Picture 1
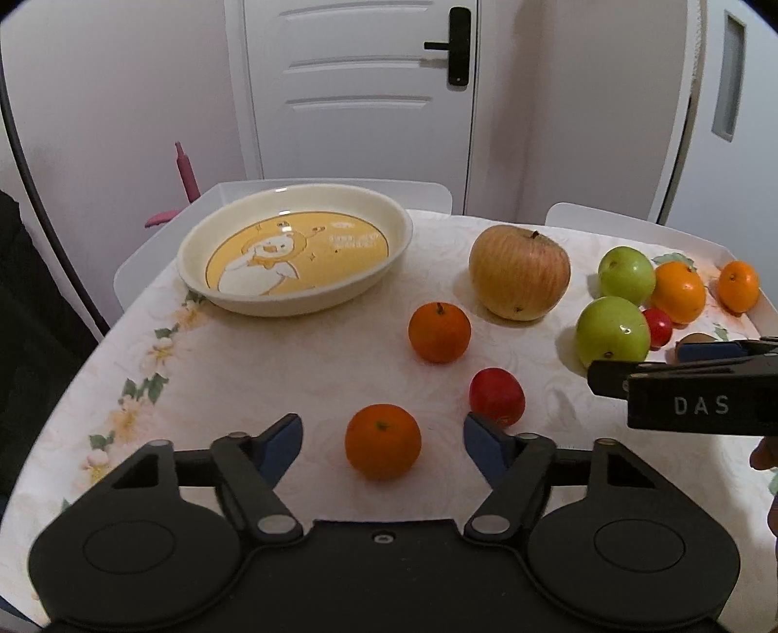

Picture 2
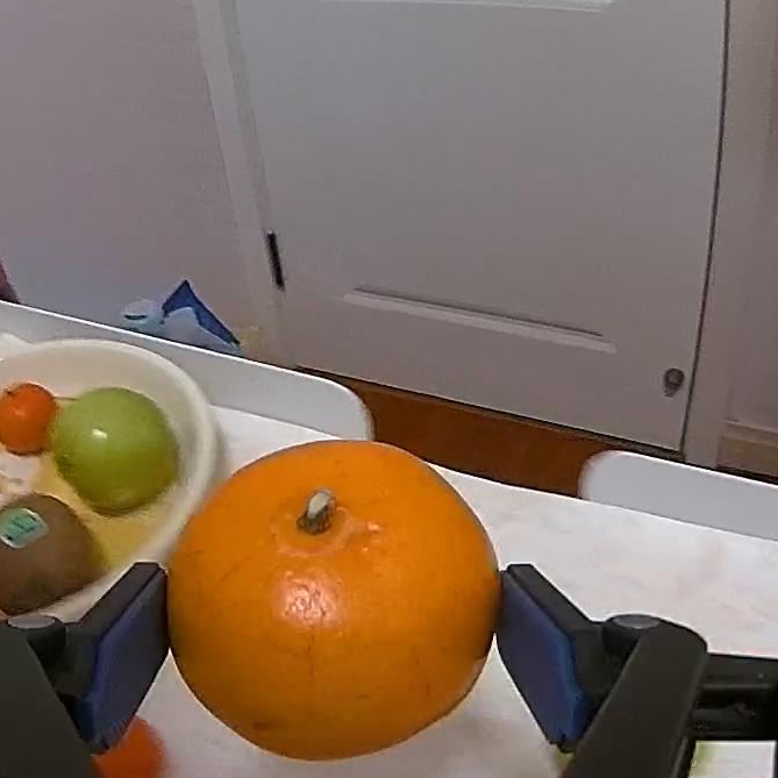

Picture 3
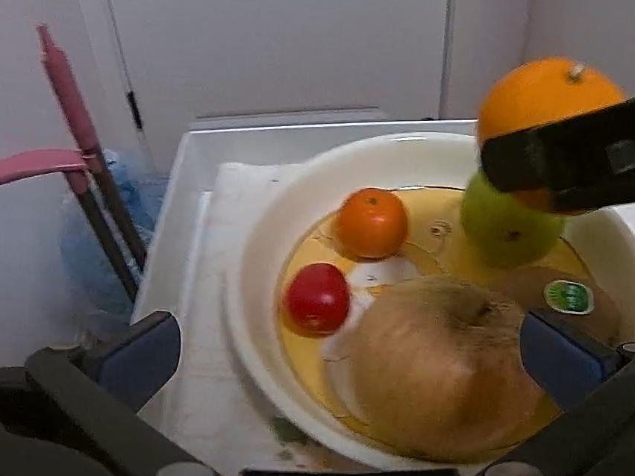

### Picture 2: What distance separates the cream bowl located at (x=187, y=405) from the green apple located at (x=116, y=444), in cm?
A straight line from the cream bowl located at (x=187, y=405) to the green apple located at (x=116, y=444) would be 5.0cm long.

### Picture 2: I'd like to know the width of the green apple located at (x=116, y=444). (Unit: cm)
The true width of the green apple located at (x=116, y=444) is 5.8cm.

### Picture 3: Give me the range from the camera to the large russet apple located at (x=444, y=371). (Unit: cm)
Along the camera's viewing axis, the large russet apple located at (x=444, y=371) is 16.8cm out.

